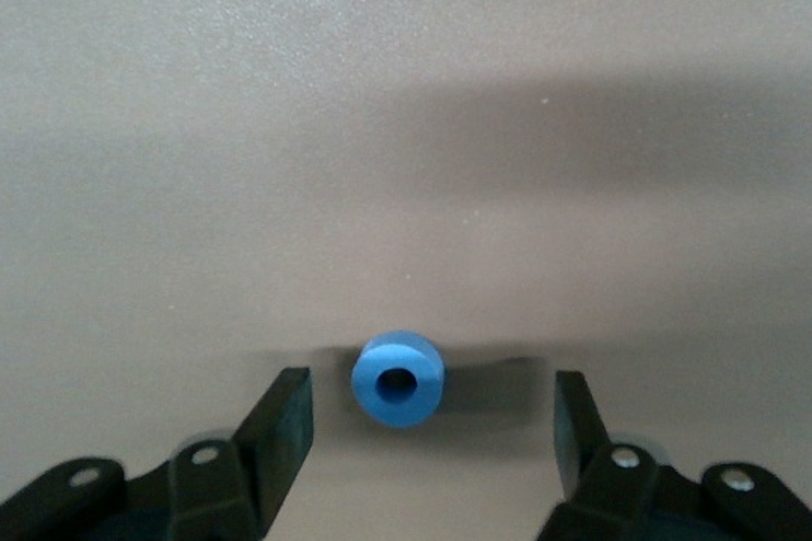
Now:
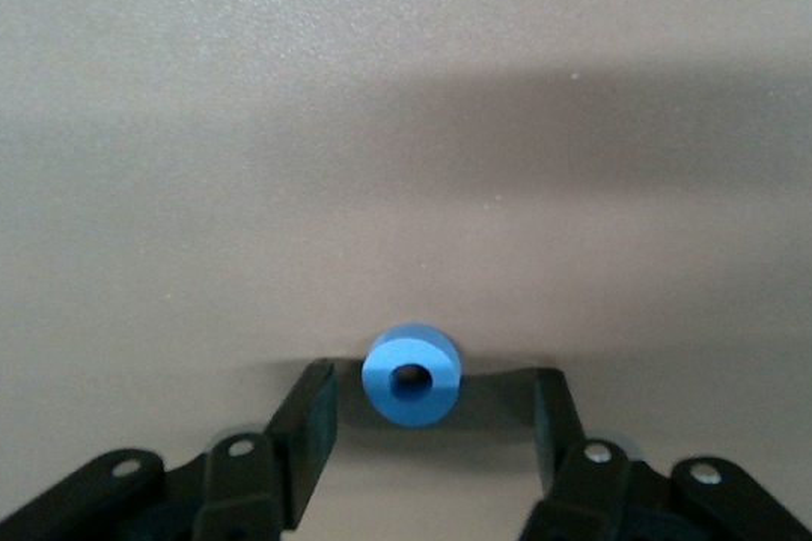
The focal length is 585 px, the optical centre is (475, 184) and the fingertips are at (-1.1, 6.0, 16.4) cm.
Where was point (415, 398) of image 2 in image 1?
[400, 401]
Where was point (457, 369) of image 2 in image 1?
[441, 375]
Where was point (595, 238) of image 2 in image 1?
[586, 241]
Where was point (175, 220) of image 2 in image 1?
[177, 236]
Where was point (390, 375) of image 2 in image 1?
[377, 380]
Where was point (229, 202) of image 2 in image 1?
[228, 218]
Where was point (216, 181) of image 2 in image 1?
[215, 199]
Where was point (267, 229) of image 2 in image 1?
[263, 244]
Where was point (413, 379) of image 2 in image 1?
[399, 383]
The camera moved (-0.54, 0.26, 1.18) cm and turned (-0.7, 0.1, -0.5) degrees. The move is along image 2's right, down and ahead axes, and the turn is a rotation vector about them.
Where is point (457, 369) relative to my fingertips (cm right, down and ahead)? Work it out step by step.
In image 1: (441, 375)
Lens distortion: small
Without the rotation = (441, 375) rotated by (0.7, -0.1, 0.5) degrees = (438, 367)
Disparity in x = 438 - 457 = -19 px
Pixels from centre = 438 - 475 = -37 px
Depth = (focal length * move right - pixels from centre * move ahead) / disparity = (585 * (-0.54) - (-37) * 1.18) / (-19) = (-315.9 - (-43.66)) / (-19) = -272.24 / (-19) = 14.3 cm
Right of the camera = (x - centre x) * depth / focal length = (457 - 475) * 14.3 / 585 = -0.4 cm
Down from the camera = (y - centre y) * depth / focal length = (369 - 184) * 14.3 / 585 = 4.5 cm
Offset = (right, down, depth) - fingertips = (-0.4, 4.5, 14.3) - (-1.1, 6.0, 16.4) = (0.7, -1.5, -2.1) cm
Between the fingers? maybe
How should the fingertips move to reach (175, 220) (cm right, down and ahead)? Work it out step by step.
In image 1: (177, 236)
Lens distortion: small
Without the rotation = (177, 236) rotated by (0.7, -0.1, 0.5) degrees = (176, 226)
Disparity in y = 226 - 220 = 6 px, too small to triangulate
Depth by eye: about 15.1 cm
Right of the camera = (x - centre x) * depth / focal length = (175 - 475) * 15.1 / 585 = -7.7 cm
Down from the camera = (y - centre y) * depth / focal length = (220 - 184) * 15.1 / 585 = 0.9 cm
Offset = (right, down, depth) - fingertips = (-7.7, 0.9, 15.1) - (-1.1, 6.0, 16.4) = (-6.6, -5.1, -1.3) cm
Between the fingers? no
